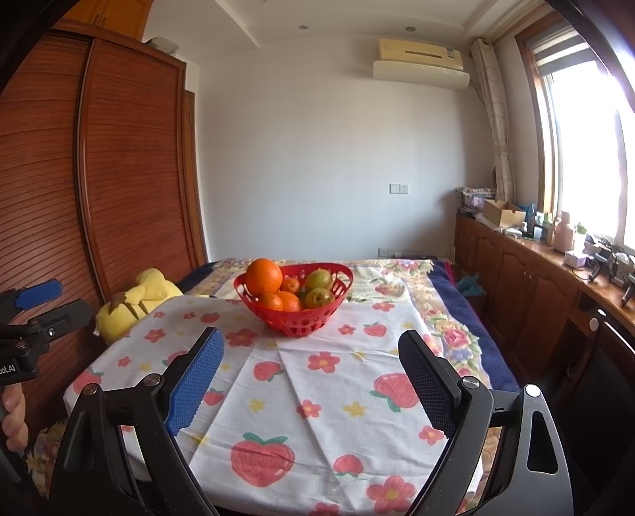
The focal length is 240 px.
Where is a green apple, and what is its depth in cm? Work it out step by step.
Position in the image: (318, 296)
Endpoints: (304, 302), (331, 292)
Apparent size = sqrt((331 - 304)^2 + (302 - 292)^2) = 29 px
Actual size: about 5.4 cm
Depth = focal length * actual size / apparent size = 240 * 5.4 / 29 = 44.7 cm
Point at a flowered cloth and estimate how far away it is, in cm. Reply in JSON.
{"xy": [318, 423], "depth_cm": 27.5}
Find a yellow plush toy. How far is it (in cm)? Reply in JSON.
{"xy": [118, 316], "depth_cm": 58.7}
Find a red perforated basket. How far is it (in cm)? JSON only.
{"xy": [303, 323], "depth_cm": 42.6}
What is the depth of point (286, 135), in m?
1.97
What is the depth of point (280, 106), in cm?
187.2
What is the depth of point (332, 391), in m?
0.33
